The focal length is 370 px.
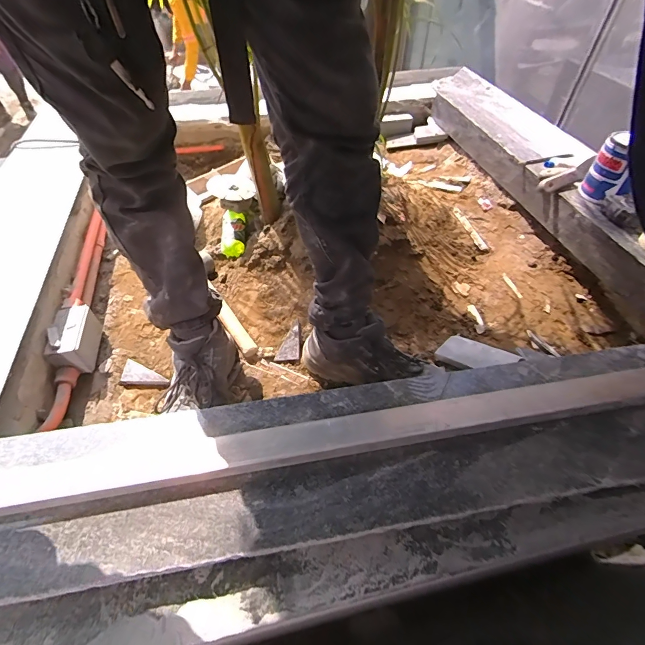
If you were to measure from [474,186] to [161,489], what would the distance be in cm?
117.3

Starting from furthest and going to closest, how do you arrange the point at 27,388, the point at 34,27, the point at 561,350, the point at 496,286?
1. the point at 496,286
2. the point at 561,350
3. the point at 27,388
4. the point at 34,27

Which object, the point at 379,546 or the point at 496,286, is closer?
the point at 379,546

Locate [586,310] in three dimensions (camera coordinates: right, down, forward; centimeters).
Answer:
(62.6, -2.9, 86.6)

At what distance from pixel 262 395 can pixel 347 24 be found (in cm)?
57.9

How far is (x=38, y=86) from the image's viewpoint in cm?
37.6

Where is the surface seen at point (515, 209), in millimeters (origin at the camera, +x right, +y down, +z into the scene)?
(560, -327, 1058)

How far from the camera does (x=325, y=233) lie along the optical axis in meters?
0.495

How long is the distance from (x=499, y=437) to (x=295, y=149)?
16.73 inches

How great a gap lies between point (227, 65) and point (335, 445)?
42.1 centimetres

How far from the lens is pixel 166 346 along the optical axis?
79.1 cm

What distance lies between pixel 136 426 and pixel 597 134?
67.38 inches

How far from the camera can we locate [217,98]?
53.92 inches

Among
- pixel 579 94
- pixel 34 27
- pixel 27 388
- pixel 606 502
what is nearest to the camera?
pixel 34 27

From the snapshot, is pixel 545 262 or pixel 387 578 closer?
pixel 387 578

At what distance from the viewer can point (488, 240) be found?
102.5 centimetres

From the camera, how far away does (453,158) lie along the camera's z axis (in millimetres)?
1273

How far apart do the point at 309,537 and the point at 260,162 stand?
698 millimetres

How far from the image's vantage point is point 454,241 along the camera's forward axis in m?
1.009

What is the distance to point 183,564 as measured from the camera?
36.3 cm

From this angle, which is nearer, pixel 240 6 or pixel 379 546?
pixel 240 6

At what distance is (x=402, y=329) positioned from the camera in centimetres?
80.6

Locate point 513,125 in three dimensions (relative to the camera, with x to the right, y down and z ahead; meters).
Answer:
(0.603, -0.621, 1.152)
